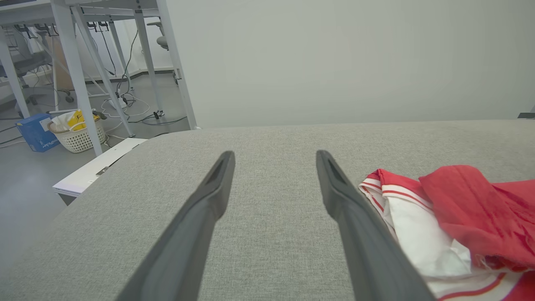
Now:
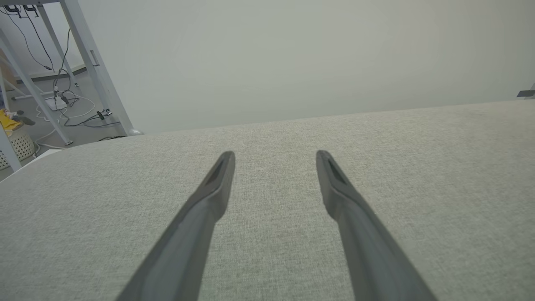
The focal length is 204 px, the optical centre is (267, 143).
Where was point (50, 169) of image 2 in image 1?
[168, 142]
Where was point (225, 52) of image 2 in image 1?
[271, 73]
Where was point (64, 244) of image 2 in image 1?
[199, 173]
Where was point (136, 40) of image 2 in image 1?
[210, 63]
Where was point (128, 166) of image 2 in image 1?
[219, 143]
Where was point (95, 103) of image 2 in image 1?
[150, 105]
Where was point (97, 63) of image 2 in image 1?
[179, 74]
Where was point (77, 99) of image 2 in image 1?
[134, 101]
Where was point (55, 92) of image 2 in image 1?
[117, 93]
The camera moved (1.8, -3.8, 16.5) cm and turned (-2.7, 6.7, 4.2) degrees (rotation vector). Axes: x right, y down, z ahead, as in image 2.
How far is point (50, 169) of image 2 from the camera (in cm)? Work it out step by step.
Match in image 1: (168, 142)
Lens distortion: too large to triangulate
Estimated depth ≈ 25.9 cm
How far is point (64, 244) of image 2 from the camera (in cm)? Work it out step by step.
Match in image 1: (199, 173)
Lens distortion: too large to triangulate
Estimated depth ≈ 15.5 cm
